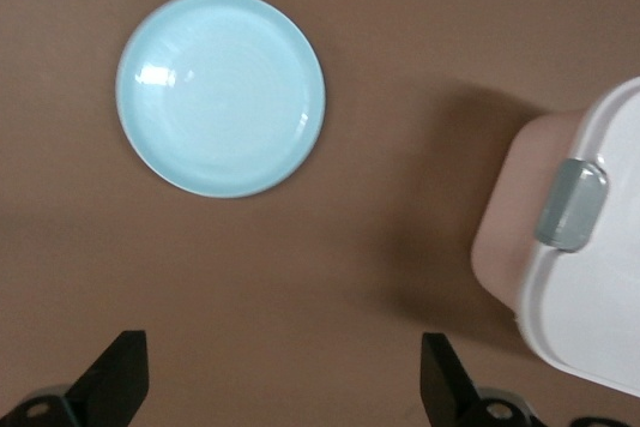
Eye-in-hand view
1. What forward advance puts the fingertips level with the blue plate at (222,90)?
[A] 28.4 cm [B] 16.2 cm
[A] 28.4 cm
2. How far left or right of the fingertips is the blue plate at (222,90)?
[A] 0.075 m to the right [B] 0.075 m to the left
[B] 0.075 m to the left
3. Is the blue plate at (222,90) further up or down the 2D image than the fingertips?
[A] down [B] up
[B] up
